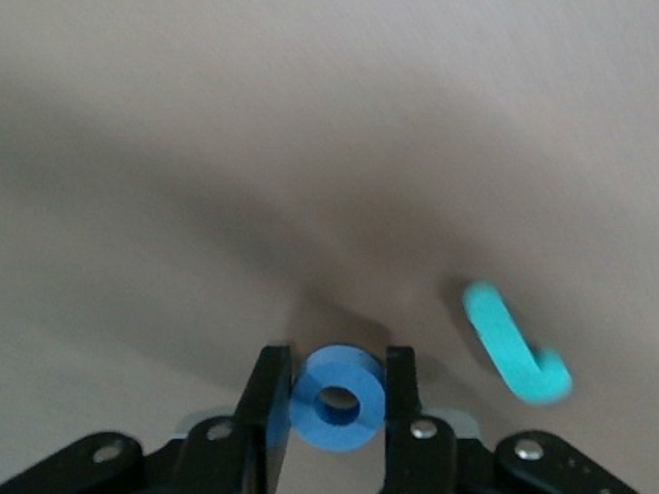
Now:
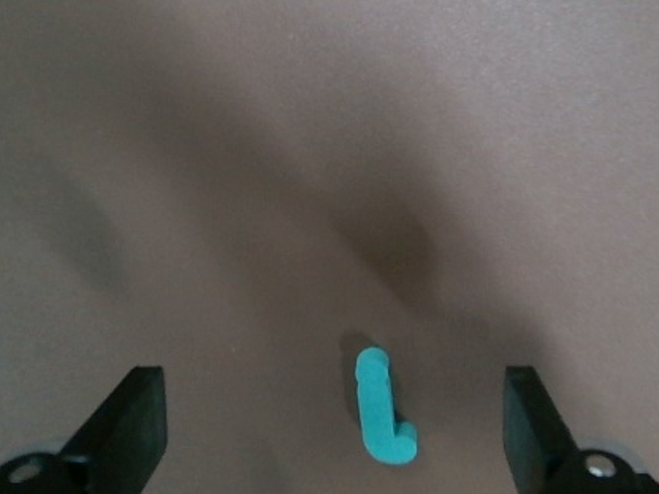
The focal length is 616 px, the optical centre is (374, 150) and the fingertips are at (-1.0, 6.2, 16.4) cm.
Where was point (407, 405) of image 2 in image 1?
[539, 332]
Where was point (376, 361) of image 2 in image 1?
[485, 298]
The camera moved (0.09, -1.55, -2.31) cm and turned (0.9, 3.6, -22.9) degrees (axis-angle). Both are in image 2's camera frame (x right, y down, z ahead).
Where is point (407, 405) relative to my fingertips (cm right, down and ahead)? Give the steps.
In image 1: (539, 332)
Lens distortion: small
With the camera's turn undone = (539, 332) rotated by (-0.9, -3.6, 22.9) degrees = (415, 382)
Disparity in y = 382 - 405 = -23 px
Pixels from centre = 382 - 150 = 232 px
Depth = (focal length · move down - pixels from centre · move ahead) / disparity = (616 · (-1.55) - 232 · (-2.31)) / (-23) = (-954.8 - (-535.92)) / (-23) = -418.88 / (-23) = 18.2 cm
Right of the camera = (x - centre x) · depth / focal length = (407 - 374) · 18.2 / 616 = 1.0 cm
Down from the camera = (y - centre y) · depth / focal length = (405 - 150) · 18.2 / 616 = 7.5 cm
From the fingertips = (right, down, depth) - fingertips = (1.0, 7.5, 18.2) - (-1.0, 6.2, 16.4) = (2.0, 1.3, 1.8) cm
Would closing now pinch that exact spot? no
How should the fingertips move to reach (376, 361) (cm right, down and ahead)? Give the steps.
In image 1: (485, 298)
Lens distortion: small
With the camera's turn undone = (485, 298) rotated by (-0.9, -3.6, 22.9) degrees = (379, 331)
Disparity in y = 331 - 361 = -30 px
Pixels from centre = 331 - 150 = 181 px
Depth = (focal length · move down - pixels from centre · move ahead) / disparity = (616 · (-1.55) - 181 · (-2.31)) / (-30) = (-954.8 - (-418.11)) / (-30) = -536.69 / (-30) = 17.9 cm
Right of the camera = (x - centre x) · depth / focal length = (376 - 374) · 17.9 / 616 = 0.1 cm
Down from the camera = (y - centre y) · depth / focal length = (361 - 150) · 17.9 / 616 = 6.1 cm
From the fingertips = (right, down, depth) - fingertips = (0.1, 6.1, 17.9) - (-1.0, 6.2, 16.4) = (1.1, -0.1, 1.5) cm
Would closing now pinch that exact spot? maybe
